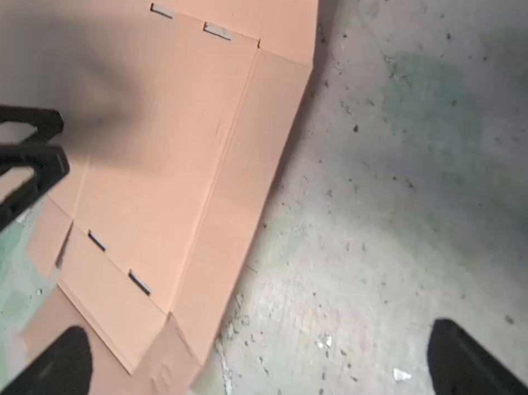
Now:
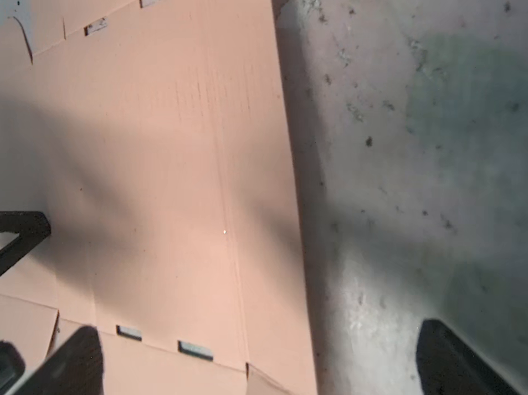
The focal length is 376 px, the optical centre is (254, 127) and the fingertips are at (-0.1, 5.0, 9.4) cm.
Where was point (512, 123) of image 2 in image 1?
[452, 113]
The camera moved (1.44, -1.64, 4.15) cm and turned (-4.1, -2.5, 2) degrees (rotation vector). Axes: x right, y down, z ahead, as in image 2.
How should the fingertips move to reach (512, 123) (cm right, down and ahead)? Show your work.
In image 1: (452, 113)
Lens distortion: small
Corrected for the turn = (452, 113) rotated by (4.1, 2.5, -2) degrees = (474, 78)
Parallax in y = 78 − 123 = -45 px
Pixels from centre = 78 − 127 = -49 px
Depth = (focal length × move down − pixels from centre × move ahead) / parallax = (376 × (-1.64) − (-49) × 4.15) / (-45) = (-616.64 − (-203.35)) / (-45) = -413.29 / (-45) = 9.2 cm
Right of the camera = (x − centre x) × depth / focal length = (512 − 254) × 9.2 / 376 = 6.3 cm
Down from the camera = (y − centre y) × depth / focal length = (123 − 127) × 9.2 / 376 = -0.1 cm
Offset = (right, down, depth) − fingertips = (6.3, -0.1, 9.2) − (-0.1, 5.0, 9.4) = (6.4, -5.1, -0.2) cm
Would closing now pinch that exact spot? no
